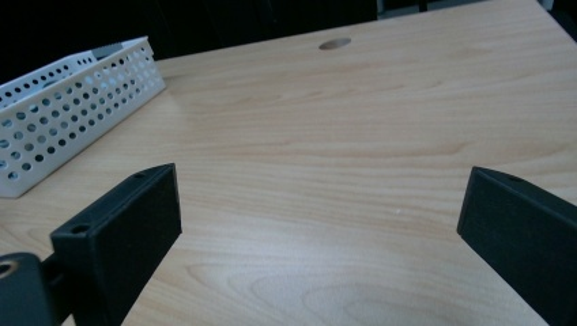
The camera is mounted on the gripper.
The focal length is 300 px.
### How far does the camera sit from the point at (198,246)? Report lengths in cm.
19.2 cm.

### Is the distance from the camera to the point at (347,273) smaller than the distance from the camera to the point at (138,234)?
No.

### Quick one: the point at (441,189) nearer the lens than the point at (34,166)?
Yes.

